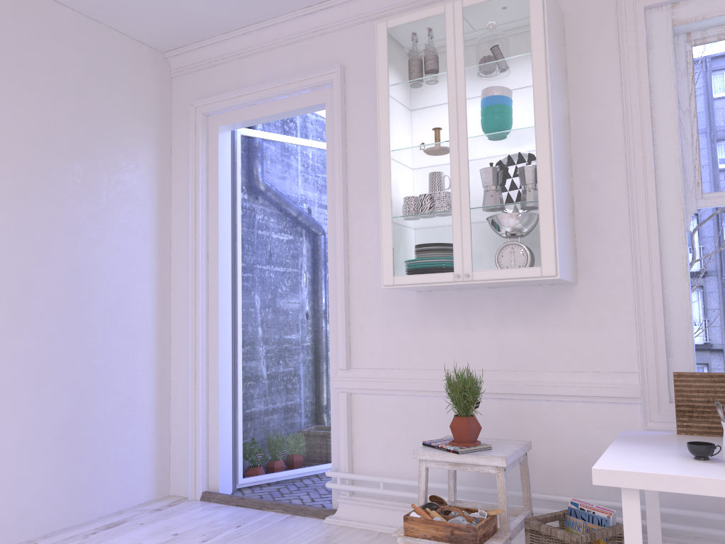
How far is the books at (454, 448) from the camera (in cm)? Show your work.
Opposite edges: (423, 445), (491, 448)
Actual span: about 29.1 cm
Span in the image = sqrt((491 - 423)^2 + (448 - 445)^2) = 68 px
Focal length: about 630 px
Distance from the camera = focal length * actual span / span in the image = 630 * 29.1 / 68 = 269.6 cm
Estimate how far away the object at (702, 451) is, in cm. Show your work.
Opposite edges: (687, 446), (721, 449)
Actual span: about 10.8 cm
Span in the image = sqrt((721 - 687)^2 + (449 - 446)^2) = 34 px
Distance from the camera = focal length * actual span / span in the image = 630 * 10.8 / 34 = 200.1 cm
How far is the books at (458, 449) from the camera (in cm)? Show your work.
Opposite edges: (426, 440), (489, 449)
Actual span: about 27.1 cm
Span in the image = sqrt((489 - 426)^2 + (449 - 440)^2) = 64 px
Distance from the camera = focal length * actual span / span in the image = 630 * 27.1 / 64 = 266.8 cm
